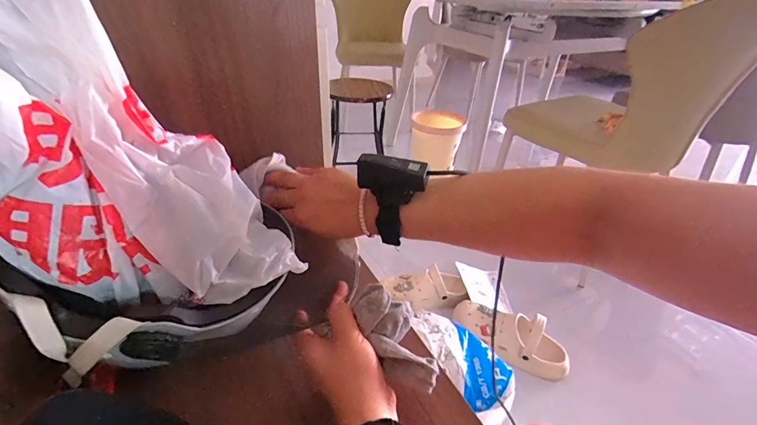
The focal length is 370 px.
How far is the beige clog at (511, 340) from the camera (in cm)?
96.7
